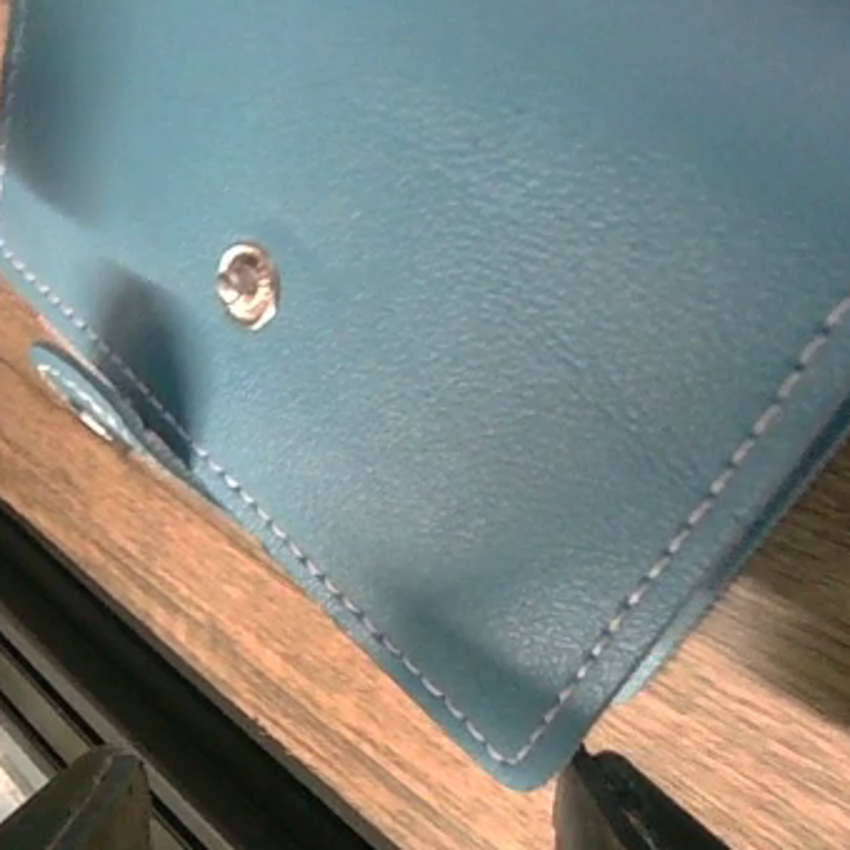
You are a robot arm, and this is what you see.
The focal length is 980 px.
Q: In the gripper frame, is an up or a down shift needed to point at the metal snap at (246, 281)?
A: up
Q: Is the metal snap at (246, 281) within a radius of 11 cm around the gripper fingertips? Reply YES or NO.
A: YES.
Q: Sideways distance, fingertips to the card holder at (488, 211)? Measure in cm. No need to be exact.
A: 1 to the right
